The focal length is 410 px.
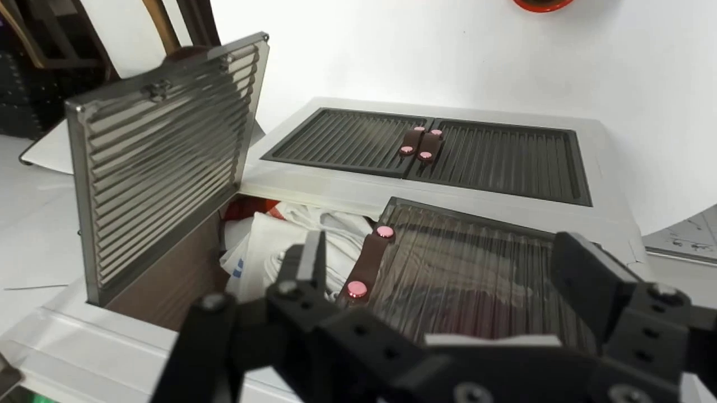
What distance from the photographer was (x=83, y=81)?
4.457 feet

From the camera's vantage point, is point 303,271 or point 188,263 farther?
point 188,263

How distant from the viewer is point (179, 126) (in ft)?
1.026

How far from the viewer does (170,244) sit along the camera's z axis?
1.299 ft

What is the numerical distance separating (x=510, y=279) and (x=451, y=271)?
51mm

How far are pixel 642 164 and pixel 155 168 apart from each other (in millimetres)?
661

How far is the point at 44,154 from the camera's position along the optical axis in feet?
3.811

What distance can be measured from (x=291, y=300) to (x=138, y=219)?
265mm

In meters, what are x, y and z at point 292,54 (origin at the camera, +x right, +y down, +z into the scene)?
(-0.117, -0.261, 0.723)

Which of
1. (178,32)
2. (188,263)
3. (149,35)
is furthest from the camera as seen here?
(149,35)

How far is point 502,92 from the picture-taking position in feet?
2.083

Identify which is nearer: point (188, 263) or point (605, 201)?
point (605, 201)

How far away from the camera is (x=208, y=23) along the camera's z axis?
1.099 meters

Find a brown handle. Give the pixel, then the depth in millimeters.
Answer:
(367, 259), 359 millimeters

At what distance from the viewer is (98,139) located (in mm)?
240

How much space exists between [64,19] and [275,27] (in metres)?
0.970

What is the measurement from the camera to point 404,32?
63.9 centimetres

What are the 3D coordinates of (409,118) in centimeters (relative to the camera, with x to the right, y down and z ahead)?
(7.8, -12.7, 62.8)
